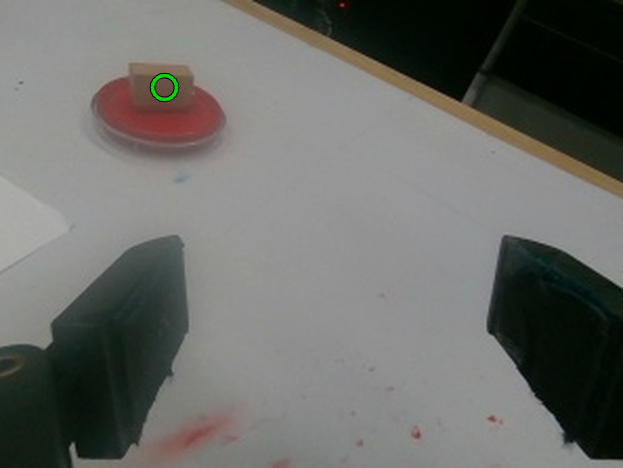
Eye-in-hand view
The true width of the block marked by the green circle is 4 cm.
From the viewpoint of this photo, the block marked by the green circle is 27 cm away.
